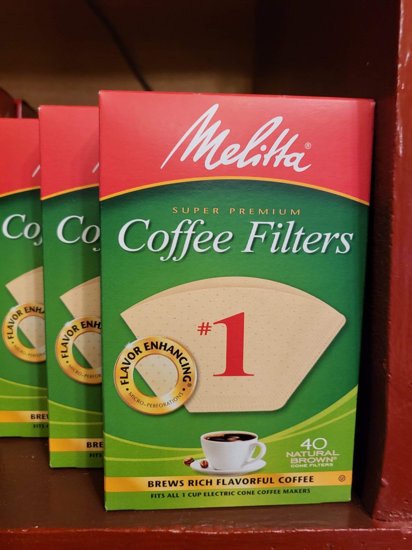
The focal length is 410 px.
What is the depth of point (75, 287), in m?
0.16
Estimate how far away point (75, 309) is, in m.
0.16
